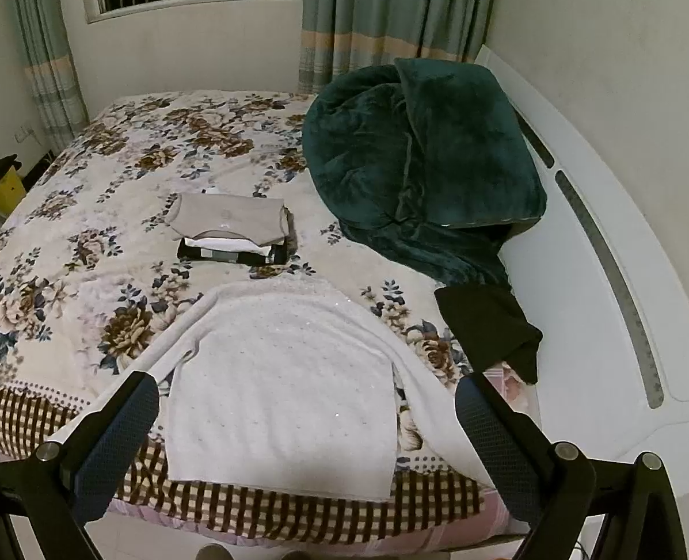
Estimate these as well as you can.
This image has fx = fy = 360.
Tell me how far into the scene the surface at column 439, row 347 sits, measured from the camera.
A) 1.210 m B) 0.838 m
B
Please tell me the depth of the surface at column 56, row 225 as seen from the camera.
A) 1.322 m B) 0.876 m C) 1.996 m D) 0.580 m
B
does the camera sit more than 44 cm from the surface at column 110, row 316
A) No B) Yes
B
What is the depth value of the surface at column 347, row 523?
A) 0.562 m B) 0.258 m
A
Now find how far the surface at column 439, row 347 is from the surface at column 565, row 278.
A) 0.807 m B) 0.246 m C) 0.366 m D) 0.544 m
C
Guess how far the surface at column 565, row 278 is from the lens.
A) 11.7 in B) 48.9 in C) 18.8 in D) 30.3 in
D
